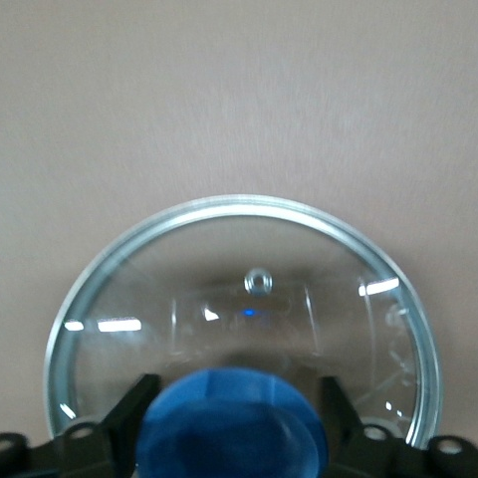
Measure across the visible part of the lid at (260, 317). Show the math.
Actual size ≈ 16.4 cm
Edges: (59, 311), (427, 323)
Apparent size = sqrt((427 - 59)^2 + (323 - 311)^2) = 368 px
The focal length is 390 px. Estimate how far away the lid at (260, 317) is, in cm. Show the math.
Distance from the camera = focal length * actual size / apparent size = 390 * 16.4 / 368 = 17.4 cm
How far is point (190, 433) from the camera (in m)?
0.128
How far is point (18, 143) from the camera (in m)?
0.169
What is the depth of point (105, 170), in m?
0.170
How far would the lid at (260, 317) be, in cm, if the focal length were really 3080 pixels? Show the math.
Distance from the camera = focal length * actual size / apparent size = 3080 * 16.4 / 368 = 137.3 cm
